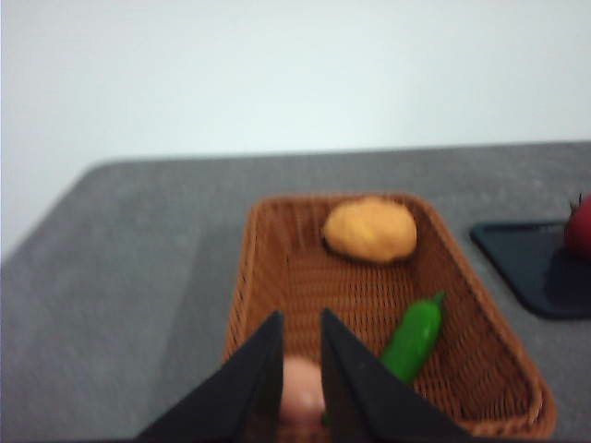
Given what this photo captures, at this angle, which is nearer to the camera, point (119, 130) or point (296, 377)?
point (296, 377)

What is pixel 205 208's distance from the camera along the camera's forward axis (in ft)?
1.870

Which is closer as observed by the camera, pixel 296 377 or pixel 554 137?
pixel 296 377

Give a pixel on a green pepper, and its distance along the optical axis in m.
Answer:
(415,337), 0.315 m

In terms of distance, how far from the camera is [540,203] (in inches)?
22.98

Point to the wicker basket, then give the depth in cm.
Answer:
(247, 278), 34.4 cm

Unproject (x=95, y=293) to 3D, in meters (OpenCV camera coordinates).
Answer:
(-0.207, 0.071, 0.421)

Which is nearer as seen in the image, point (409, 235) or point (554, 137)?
point (409, 235)

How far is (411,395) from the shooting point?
0.078 meters

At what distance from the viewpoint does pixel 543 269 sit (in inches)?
17.61

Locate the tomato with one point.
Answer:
[581,224]

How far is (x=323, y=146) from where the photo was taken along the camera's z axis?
74.9 centimetres

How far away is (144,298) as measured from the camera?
41.3 cm

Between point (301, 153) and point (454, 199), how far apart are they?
11.01 inches

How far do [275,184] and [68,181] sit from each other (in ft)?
1.208

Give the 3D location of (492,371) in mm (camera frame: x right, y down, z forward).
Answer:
(127, 100, 283)

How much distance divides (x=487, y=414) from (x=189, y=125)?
599mm

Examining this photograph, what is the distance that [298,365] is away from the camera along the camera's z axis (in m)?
0.282

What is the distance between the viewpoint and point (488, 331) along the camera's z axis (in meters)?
0.298

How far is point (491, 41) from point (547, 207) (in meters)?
0.298
